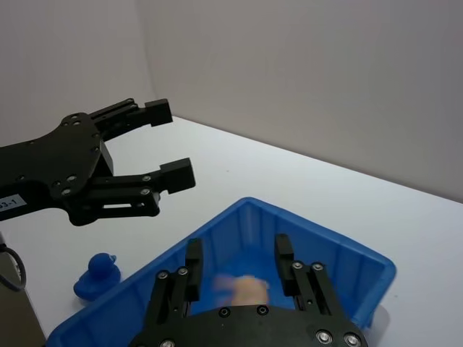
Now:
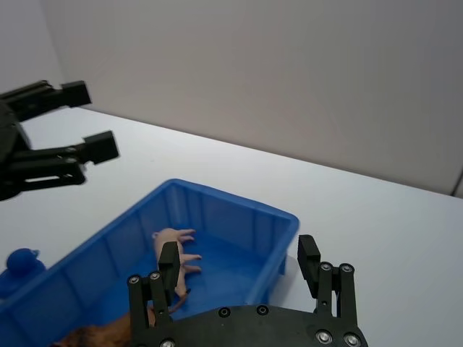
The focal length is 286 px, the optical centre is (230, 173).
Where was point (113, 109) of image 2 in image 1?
[194, 116]
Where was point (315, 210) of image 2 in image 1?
[412, 248]
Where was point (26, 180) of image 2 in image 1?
[103, 206]
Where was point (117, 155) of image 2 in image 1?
[194, 185]
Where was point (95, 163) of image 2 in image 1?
[170, 193]
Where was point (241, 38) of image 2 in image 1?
[332, 45]
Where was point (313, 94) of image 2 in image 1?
[418, 108]
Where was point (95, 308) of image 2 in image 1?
hidden
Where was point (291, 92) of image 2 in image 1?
[389, 106]
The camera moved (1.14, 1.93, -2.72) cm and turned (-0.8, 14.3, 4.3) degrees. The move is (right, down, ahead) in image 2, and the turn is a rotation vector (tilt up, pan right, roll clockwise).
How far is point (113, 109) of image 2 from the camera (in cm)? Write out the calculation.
In image 1: (194, 116)
Lens distortion: small
Without the rotation = (194, 116) rotated by (0.8, -14.3, -4.3) degrees = (113, 114)
Disparity in y = 114 - 109 = 5 px, too small to triangulate
Depth by eye ~ 75.3 cm
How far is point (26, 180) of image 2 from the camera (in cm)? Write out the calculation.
In image 1: (103, 206)
Lens distortion: small
Without the rotation = (103, 206) rotated by (0.8, -14.3, -4.3) degrees = (8, 221)
Disparity in y = 221 - 180 = 41 px
Pixels from centre = 221 - 173 = 48 px
Depth = (focal length * move down - pixels from centre * move ahead) / disparity = (286 * 1.93 - 48 * (-2.72)) / 41 = (551.98 - (-130.56)) / 41 = 682.54 / 41 = 16.6 cm
